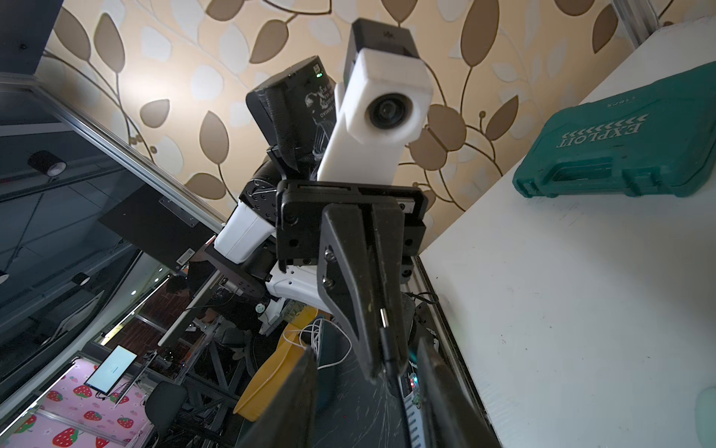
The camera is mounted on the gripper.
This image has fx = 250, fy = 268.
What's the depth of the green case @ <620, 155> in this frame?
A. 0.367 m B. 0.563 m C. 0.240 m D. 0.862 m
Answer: A
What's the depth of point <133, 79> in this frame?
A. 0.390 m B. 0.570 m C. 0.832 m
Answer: B
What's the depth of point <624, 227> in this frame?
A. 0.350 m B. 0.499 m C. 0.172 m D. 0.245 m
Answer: A
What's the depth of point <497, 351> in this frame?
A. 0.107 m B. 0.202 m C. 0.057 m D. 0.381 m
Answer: D
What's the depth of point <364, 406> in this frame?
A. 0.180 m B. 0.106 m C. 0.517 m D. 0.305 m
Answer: C
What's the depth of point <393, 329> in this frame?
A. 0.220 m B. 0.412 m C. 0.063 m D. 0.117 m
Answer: D
